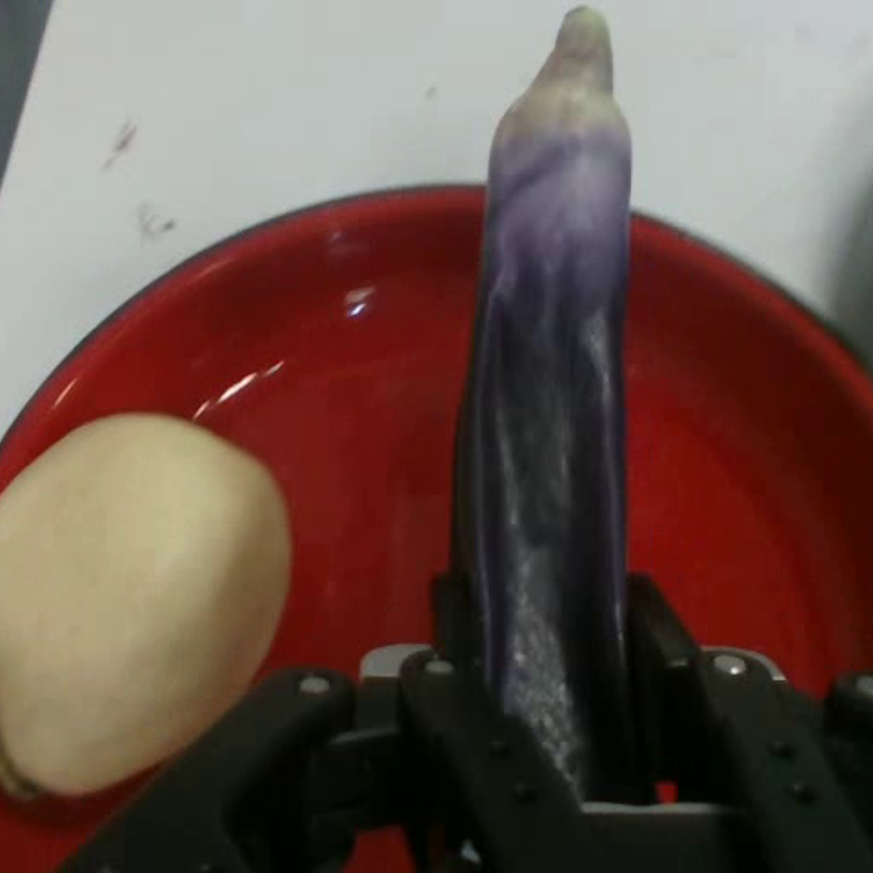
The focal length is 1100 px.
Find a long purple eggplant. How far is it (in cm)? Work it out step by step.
Pixel: (542, 417)
Edge pixels: (463, 403), (623, 402)
Size in the image = √((623 − 463)² + (403 − 402)²) = 160 px
Physical size ≈ 2.5 cm
Depth = focal length × physical size ÷ size in the image = 1100 × 2.5 ÷ 160 = 17.2 cm
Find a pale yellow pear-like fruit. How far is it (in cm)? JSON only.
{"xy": [130, 571], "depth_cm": 23.6}
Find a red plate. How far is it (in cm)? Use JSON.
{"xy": [308, 337], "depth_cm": 31.6}
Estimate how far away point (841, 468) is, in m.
0.259
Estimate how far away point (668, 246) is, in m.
0.275
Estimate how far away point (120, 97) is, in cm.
37.3
